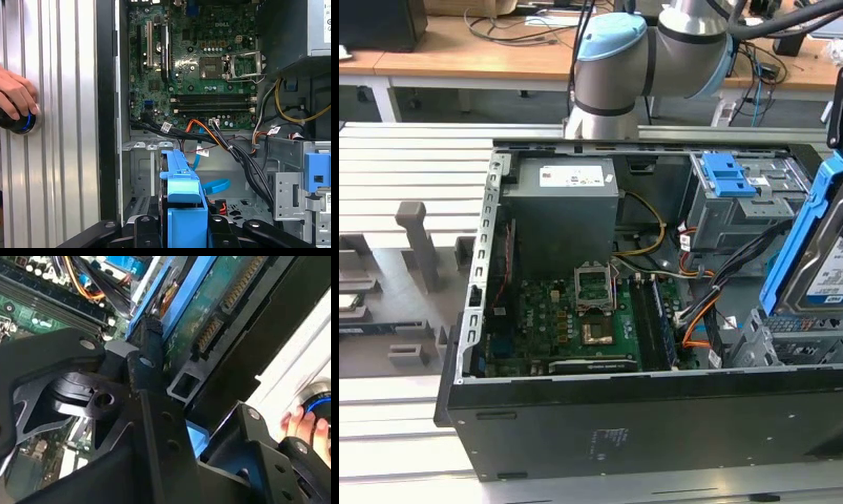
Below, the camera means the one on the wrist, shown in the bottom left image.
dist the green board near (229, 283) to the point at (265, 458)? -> 2.3 in
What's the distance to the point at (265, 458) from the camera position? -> 3.7 in
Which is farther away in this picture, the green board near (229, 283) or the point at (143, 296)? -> the point at (143, 296)
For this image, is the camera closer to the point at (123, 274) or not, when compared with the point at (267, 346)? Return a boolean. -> false
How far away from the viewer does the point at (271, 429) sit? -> 21.2 in
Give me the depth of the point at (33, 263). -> 14.0 in
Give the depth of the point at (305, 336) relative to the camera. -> 18.0 in
